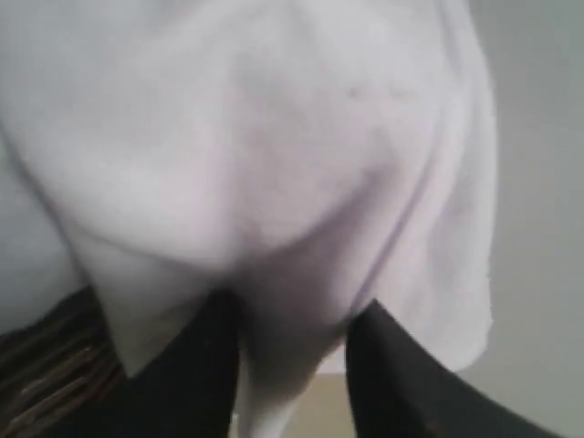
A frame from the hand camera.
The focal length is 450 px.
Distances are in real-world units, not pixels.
(1) From point 404,415, how far is point 361,325? A rough figure will do. Answer in a sentence.
Solution: Measured in 3D, the distance from point 404,415 to point 361,325 is 3 cm.
(2) Which one is closer to the lens, point 492,418 or point 226,374, in this image? Answer in a sentence.
Solution: Looking at point 492,418 and point 226,374, the camera sits closer to point 492,418.
(3) distance from camera to point 111,401? A rough figure will do. Tell me briefly.
Solution: The camera is separated from point 111,401 by 7 cm.
(4) what depth is point 474,401 at
A rough figure will do. Tell me briefly.
Solution: The distance between the lens and point 474,401 is 7 cm.
(5) Looking at this photo, what's the depth of point 361,325? A rough figure will do. Tell me briefly.
Solution: Measured from the camera, point 361,325 is 10 cm away.
(6) Camera-to-point 202,352 range? A rough figure will do. Tell me briefly.
Solution: The camera's distance to point 202,352 comes out to 9 cm.
